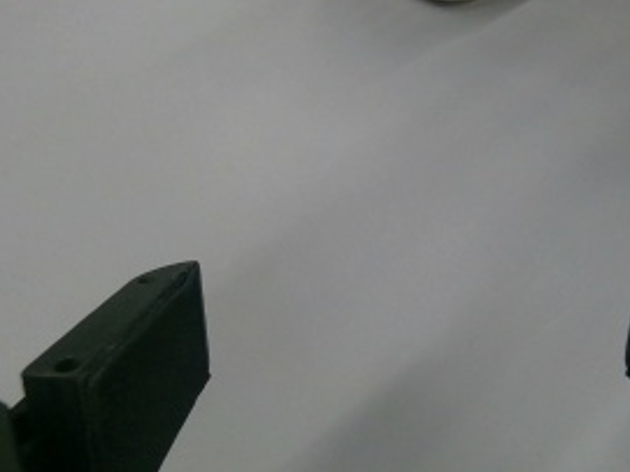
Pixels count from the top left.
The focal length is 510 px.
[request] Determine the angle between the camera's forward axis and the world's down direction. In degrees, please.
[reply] 38°
